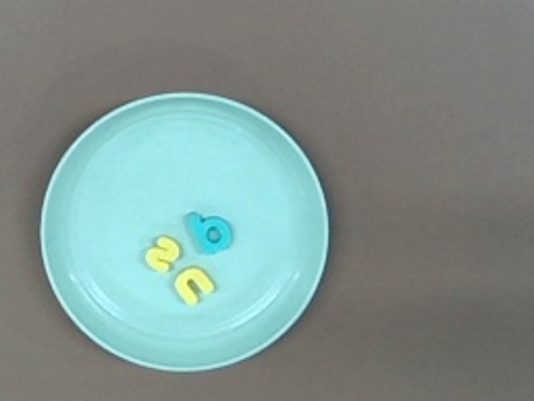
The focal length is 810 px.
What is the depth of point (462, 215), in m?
0.578
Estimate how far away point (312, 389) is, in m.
0.600
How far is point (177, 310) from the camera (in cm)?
58.4
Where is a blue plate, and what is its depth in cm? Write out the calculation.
Location: (181, 210)
Opposite edges: (42, 232), (327, 232)
Apparent size = 327 - 42 = 285 px
True size ≈ 19.8 cm
Depth = focal length × true size / apparent size = 810 × 19.8 / 285 = 56.3 cm
